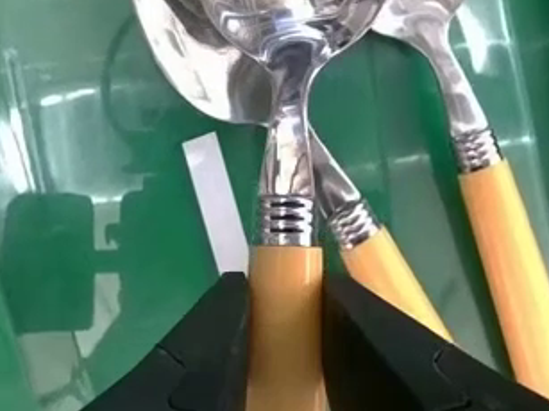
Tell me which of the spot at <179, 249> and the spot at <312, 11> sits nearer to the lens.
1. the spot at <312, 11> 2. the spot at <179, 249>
1.
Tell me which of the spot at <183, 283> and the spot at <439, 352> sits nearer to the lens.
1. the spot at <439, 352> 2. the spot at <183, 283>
1.
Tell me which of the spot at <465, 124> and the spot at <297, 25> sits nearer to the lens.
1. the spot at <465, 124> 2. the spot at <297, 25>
2.
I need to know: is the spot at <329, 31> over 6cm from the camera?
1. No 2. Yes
2.
